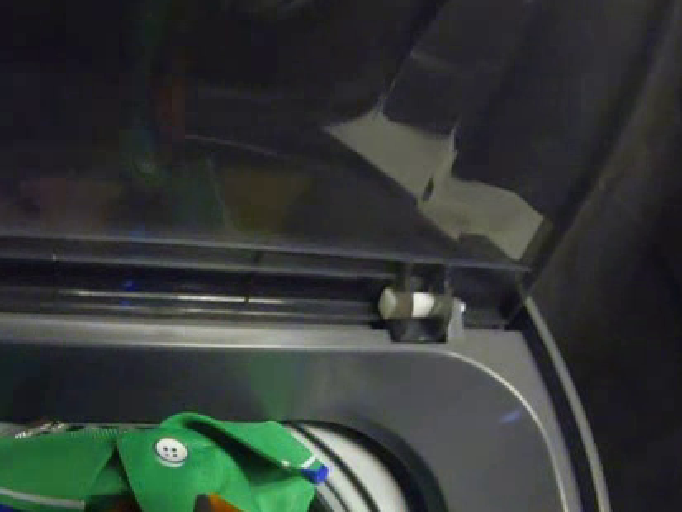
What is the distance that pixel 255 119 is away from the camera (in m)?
0.219

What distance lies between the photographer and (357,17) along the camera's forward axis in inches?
7.93

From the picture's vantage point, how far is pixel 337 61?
214 mm

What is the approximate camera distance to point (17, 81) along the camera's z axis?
166mm

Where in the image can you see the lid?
(139,7)

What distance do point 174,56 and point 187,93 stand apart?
19 mm

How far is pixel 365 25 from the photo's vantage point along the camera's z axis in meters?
0.206

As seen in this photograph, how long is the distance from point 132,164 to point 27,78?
2.46 inches

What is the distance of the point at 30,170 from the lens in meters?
0.191

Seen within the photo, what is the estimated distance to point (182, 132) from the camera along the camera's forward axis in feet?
0.687

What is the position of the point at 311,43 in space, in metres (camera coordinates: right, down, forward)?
(-0.007, -0.100, 0.204)

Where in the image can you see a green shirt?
[172,469]

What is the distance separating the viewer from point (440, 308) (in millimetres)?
292

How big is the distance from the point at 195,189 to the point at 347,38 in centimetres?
10.2

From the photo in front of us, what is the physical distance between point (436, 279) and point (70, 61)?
8.94 inches

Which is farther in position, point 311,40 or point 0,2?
point 311,40

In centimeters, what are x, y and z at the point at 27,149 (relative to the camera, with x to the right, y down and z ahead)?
(-12.4, -5.2, 18.5)
